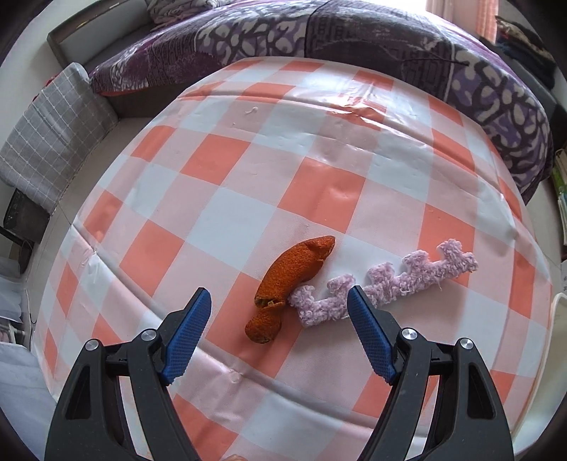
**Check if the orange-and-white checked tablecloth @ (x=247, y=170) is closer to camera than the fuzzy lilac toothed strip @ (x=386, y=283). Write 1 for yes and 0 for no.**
0

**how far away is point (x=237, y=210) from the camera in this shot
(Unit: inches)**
Point (x=237, y=210) sits about 6.8 inches away.

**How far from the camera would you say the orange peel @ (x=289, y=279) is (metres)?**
Depth: 0.127 metres.

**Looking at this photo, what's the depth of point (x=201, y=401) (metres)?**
Roughly 0.115 metres.

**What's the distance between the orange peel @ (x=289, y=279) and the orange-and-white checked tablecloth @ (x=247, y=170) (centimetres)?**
Best guess: 10.8 centimetres.

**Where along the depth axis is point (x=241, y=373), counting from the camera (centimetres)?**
That's 12.3 centimetres.

